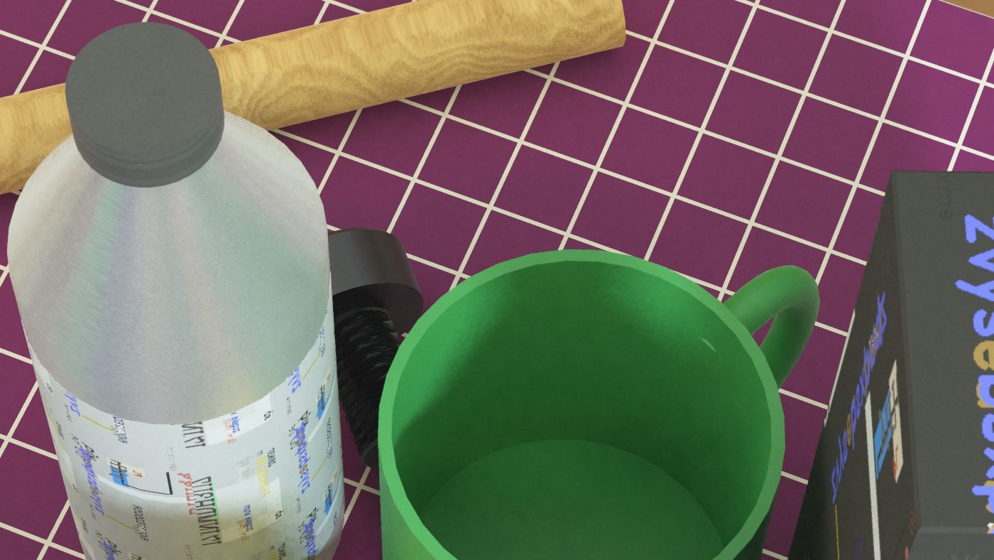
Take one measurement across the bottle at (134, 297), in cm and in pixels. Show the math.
True size ≈ 6.6 cm
Endpoints: (17, 305), (330, 284)
Size in the image = √((330 − 17)² + (305 − 284)²) = 314 px
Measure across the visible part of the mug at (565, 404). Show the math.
True size ≈ 8.9 cm
Endpoints: (380, 404), (781, 404)
Size in the image = 781 − 380 = 401 px
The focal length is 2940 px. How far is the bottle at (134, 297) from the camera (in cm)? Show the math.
Depth = focal length × true size ÷ size in the image = 2940 × 6.6 ÷ 314 = 61.8 cm
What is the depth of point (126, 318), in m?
0.597
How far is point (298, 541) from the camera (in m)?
0.702
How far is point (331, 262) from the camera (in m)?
0.735
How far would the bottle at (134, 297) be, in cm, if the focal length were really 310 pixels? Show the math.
Depth = focal length × true size ÷ size in the image = 310 × 6.6 ÷ 314 = 6.5 cm
